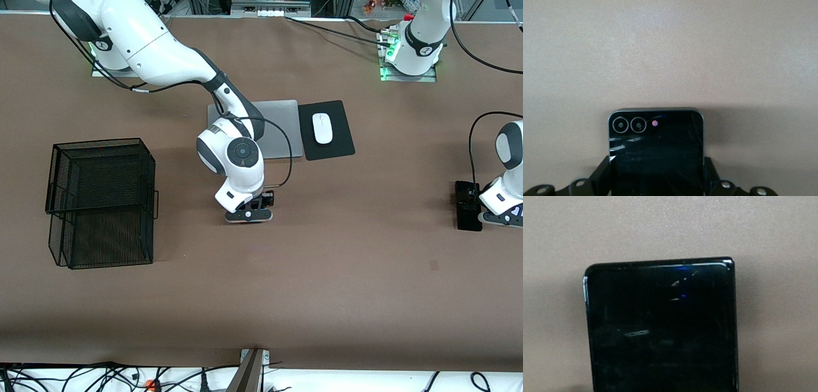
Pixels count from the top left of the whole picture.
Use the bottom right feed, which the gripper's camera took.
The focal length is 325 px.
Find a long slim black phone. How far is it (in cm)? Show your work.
Position in the image: (662, 334)
Edges: (592, 377), (737, 370)
Size in the image = sqrt((737 - 592)^2 + (377 - 370)^2) = 145 px
Physical size ≈ 7.0 cm
Distance from the camera = focal length * physical size / size in the image = 325 * 7.0 / 145 = 15.7 cm
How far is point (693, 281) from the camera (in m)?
0.15
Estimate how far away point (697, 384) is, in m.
0.15
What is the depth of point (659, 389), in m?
0.16
